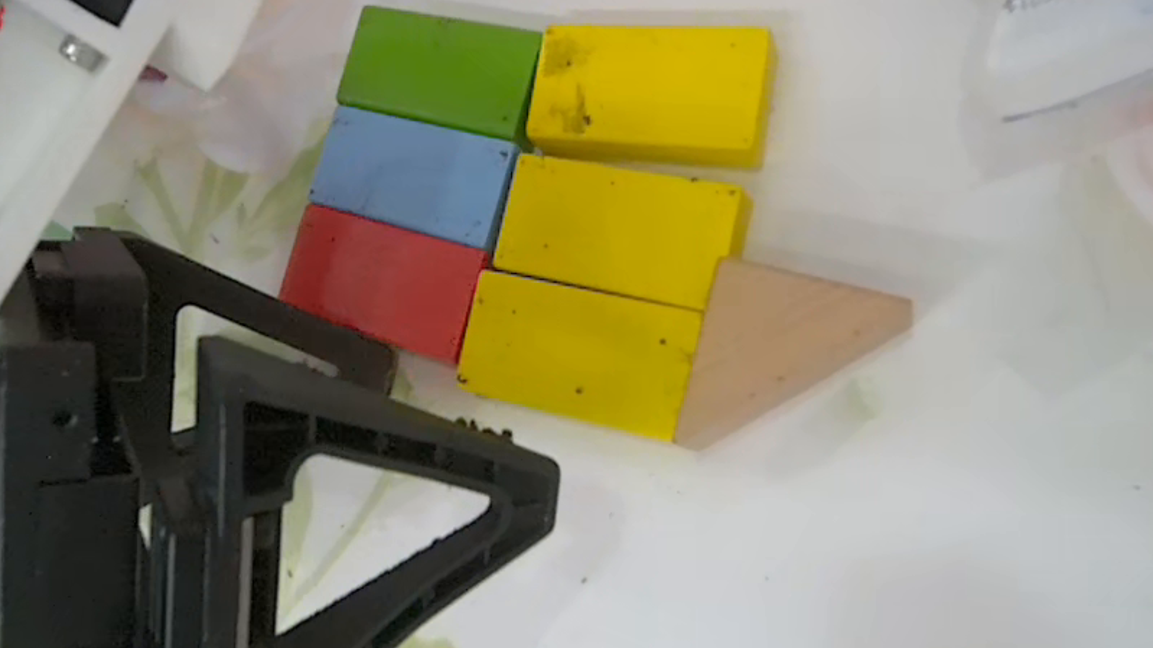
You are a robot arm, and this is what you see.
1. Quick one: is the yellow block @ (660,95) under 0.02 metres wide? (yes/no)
No.
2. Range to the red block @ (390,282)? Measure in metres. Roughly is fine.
Estimated at 0.27 metres.
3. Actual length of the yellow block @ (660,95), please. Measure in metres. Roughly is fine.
Somewhere around 0.06 metres.
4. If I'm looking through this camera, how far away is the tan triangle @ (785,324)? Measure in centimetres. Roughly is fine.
Around 22 centimetres.
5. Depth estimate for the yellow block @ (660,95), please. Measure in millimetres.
Depth: 249 millimetres.
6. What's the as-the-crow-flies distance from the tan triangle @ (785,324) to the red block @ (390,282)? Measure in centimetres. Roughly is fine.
It comes to 11 centimetres.
